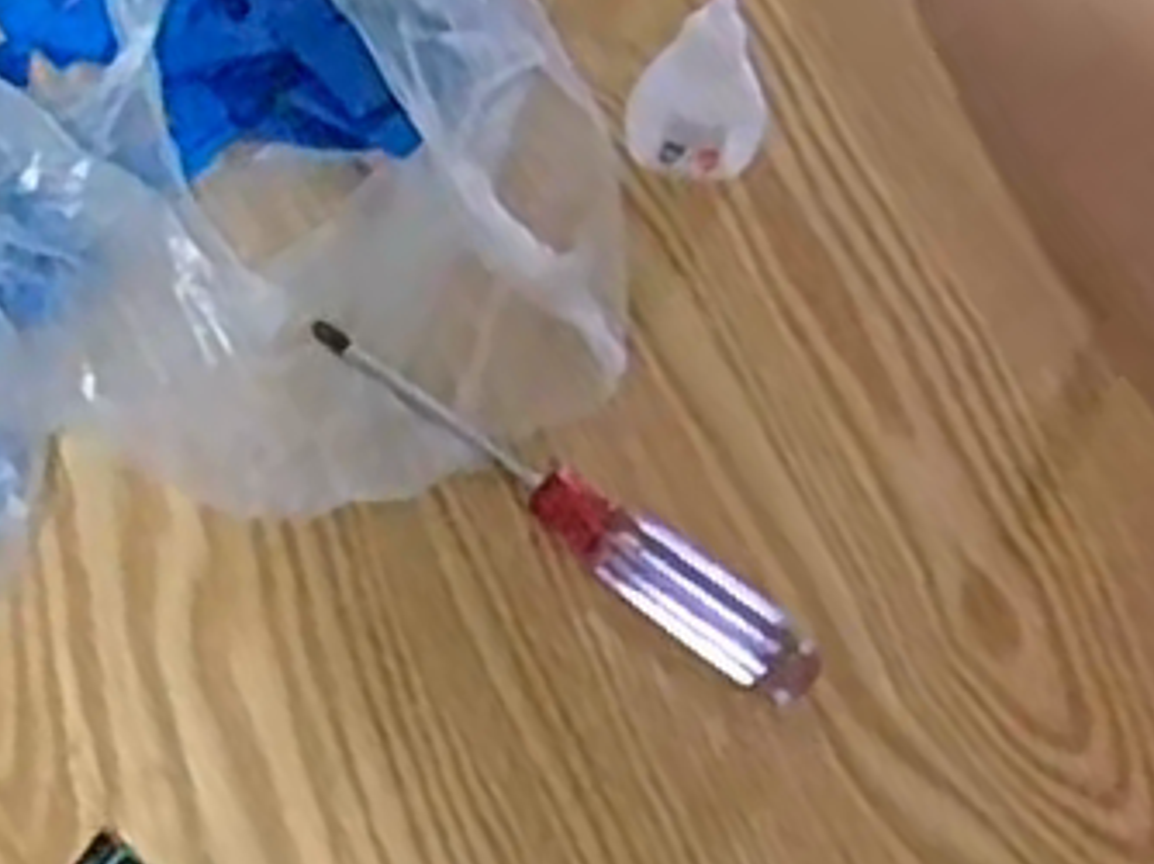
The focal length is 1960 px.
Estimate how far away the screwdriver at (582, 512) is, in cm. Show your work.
Edges: (314, 324), (811, 685)
Real span parallel to the image plane ≈ 15.3 cm
Span in pixels = √((811 − 314)² + (685 − 324)²) = 614 px
Depth = focal length × real span / span in pixels = 1960 × 15.3 / 614 = 48.8 cm
